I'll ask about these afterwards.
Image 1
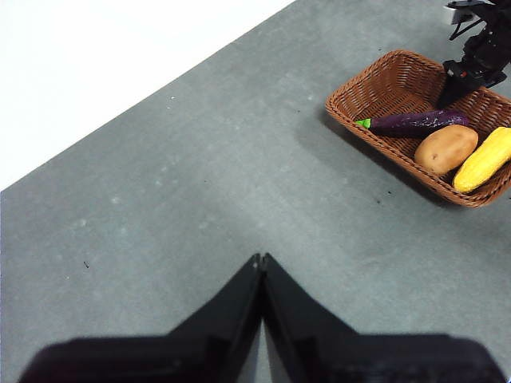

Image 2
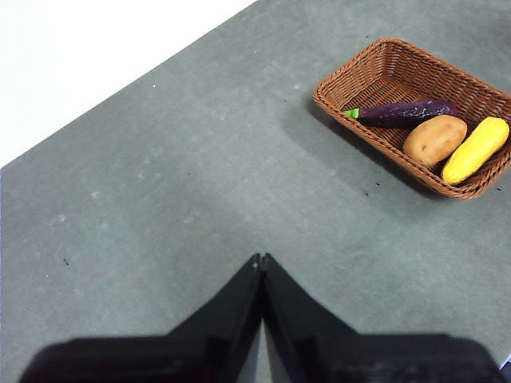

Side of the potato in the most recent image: right.
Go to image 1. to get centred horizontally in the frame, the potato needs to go left.
